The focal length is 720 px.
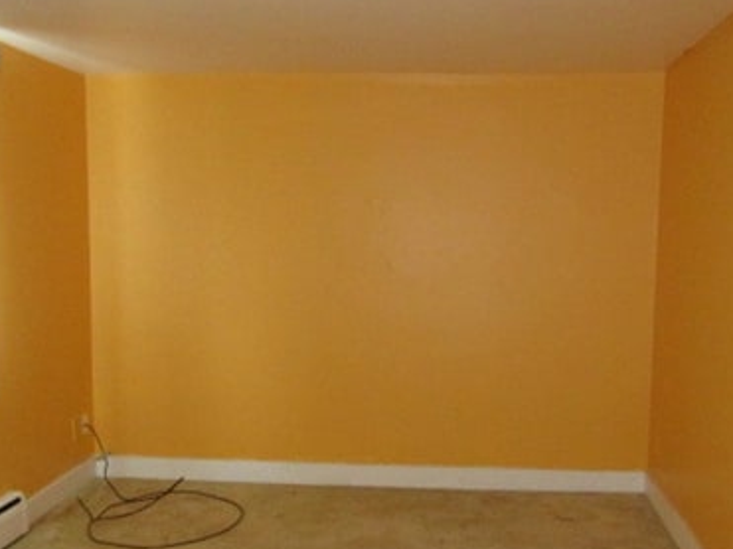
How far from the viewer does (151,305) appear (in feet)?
13.4

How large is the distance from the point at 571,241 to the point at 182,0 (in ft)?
7.38

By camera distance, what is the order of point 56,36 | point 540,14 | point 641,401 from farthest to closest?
point 641,401, point 56,36, point 540,14

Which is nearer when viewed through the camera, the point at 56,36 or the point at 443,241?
the point at 56,36

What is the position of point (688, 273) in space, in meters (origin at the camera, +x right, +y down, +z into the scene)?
(1.45, 0.00, 3.17)

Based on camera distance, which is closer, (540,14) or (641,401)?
(540,14)

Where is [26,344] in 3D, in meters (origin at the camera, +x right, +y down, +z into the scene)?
(-1.62, 0.34, 3.48)

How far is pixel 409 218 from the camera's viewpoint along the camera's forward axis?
3922 millimetres

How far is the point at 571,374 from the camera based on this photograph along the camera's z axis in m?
3.85

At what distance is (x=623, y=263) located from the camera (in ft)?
12.4

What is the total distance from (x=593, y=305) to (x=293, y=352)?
1666 mm

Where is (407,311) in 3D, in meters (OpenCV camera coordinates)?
(0.23, 0.21, 3.94)

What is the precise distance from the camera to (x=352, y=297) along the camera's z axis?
13.0 ft

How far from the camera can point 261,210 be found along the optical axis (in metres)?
4.00

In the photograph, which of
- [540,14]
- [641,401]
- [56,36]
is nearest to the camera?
[540,14]

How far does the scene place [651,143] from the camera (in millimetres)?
3750

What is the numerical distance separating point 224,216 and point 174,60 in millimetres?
833

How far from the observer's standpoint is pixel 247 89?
397cm

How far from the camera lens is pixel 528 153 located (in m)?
3.82

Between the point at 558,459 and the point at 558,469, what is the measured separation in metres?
0.06

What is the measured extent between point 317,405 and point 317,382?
135 millimetres

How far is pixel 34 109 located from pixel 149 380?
1524mm
